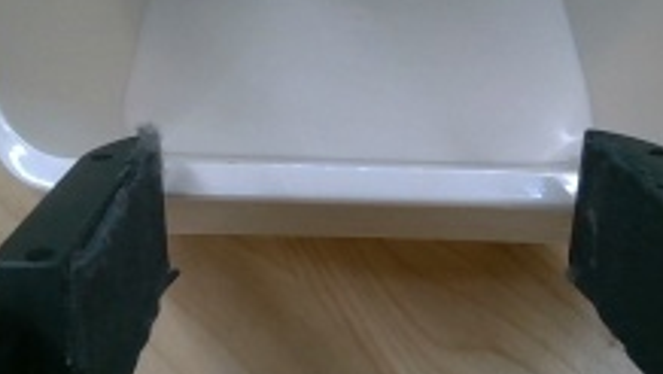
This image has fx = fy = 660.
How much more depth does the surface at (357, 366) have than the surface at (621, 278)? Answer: 5.9 centimetres.
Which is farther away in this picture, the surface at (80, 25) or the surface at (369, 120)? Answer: The surface at (369, 120).
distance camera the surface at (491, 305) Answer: 15.7 centimetres.
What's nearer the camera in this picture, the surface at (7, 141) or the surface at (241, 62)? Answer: The surface at (7, 141).
